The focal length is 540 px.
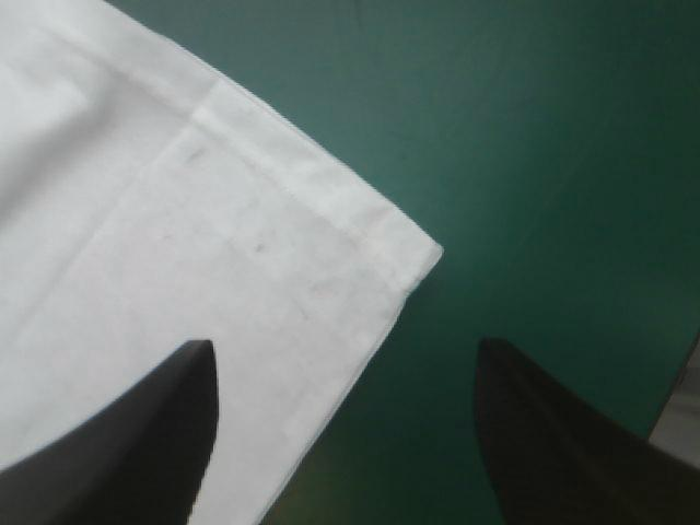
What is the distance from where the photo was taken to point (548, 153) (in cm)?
22.5

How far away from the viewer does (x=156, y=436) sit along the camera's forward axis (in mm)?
86

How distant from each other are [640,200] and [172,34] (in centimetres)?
20.3

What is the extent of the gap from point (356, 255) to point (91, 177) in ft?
0.36

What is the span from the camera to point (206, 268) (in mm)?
218

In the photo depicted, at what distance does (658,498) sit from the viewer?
0.208 feet

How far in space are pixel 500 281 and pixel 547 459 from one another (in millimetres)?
147

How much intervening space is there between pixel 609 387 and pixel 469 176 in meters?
0.11

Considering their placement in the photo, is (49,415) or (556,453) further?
(49,415)

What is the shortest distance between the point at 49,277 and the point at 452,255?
16.1 centimetres

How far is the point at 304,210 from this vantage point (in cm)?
21.9

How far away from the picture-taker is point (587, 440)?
78 millimetres

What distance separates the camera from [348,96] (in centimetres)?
22.2

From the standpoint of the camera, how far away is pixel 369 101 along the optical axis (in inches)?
8.79

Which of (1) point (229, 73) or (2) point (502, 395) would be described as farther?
(1) point (229, 73)

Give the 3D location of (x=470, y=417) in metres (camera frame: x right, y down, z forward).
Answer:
(0.052, 0.076, 0.226)

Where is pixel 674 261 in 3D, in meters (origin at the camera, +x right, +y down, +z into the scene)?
(0.138, 0.011, 0.230)

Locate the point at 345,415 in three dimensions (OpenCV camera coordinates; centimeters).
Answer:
(0.0, 7.4, 22.4)

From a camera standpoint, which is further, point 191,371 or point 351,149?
point 351,149

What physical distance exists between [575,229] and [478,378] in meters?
0.13

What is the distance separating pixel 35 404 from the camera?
21.6 centimetres
